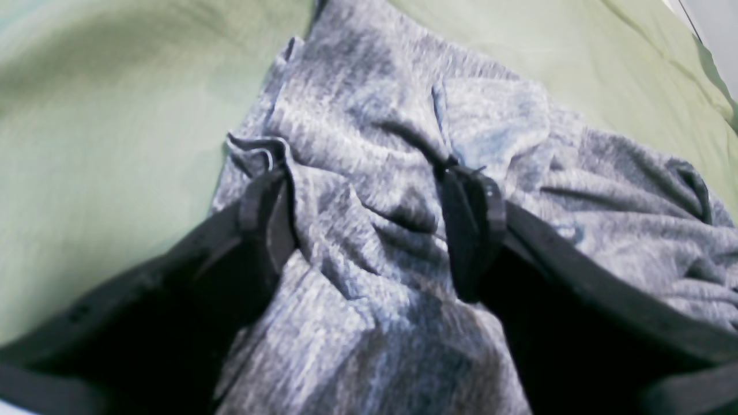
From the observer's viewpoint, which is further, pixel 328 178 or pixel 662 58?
pixel 662 58

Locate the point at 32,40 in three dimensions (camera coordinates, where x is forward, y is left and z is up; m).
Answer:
(0.091, 0.103, 0.051)

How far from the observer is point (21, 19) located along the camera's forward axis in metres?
0.093

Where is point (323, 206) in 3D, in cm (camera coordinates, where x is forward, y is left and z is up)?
(10.4, 1.7, 0.2)

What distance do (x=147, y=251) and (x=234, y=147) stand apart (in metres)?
0.042

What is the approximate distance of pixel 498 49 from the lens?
0.184 m

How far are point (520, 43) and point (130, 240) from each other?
0.227 meters

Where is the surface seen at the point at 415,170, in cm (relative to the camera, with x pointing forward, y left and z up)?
(12.0, -1.6, 1.5)

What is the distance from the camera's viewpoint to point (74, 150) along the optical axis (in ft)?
0.296

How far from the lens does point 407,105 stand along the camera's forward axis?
0.404 feet

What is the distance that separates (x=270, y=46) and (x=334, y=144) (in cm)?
5.3

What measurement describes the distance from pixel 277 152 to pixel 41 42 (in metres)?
0.077

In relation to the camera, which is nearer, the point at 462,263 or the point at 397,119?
the point at 462,263

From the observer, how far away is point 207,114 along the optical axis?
0.357 feet

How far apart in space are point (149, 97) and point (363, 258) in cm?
8.9

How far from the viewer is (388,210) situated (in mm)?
111

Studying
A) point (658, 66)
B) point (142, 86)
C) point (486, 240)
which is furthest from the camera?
point (658, 66)

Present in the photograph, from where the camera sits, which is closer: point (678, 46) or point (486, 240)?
point (486, 240)

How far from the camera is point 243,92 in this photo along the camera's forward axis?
11.6 centimetres

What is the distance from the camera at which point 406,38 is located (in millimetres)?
137

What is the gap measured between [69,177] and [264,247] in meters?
0.063

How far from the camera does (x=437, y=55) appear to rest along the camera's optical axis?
0.142 metres

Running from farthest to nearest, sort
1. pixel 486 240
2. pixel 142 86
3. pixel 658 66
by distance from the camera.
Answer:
pixel 658 66 > pixel 142 86 > pixel 486 240
